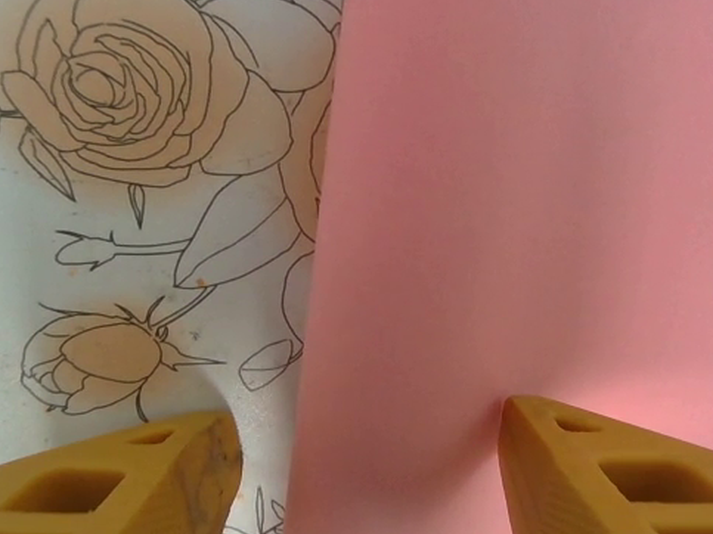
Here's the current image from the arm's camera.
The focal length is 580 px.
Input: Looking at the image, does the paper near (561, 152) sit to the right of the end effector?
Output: Yes.
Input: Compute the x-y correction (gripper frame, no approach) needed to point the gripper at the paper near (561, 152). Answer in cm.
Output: 2.9 cm right and 4.3 cm up.
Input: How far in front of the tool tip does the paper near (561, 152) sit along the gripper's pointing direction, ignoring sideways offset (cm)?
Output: 1.0 cm.
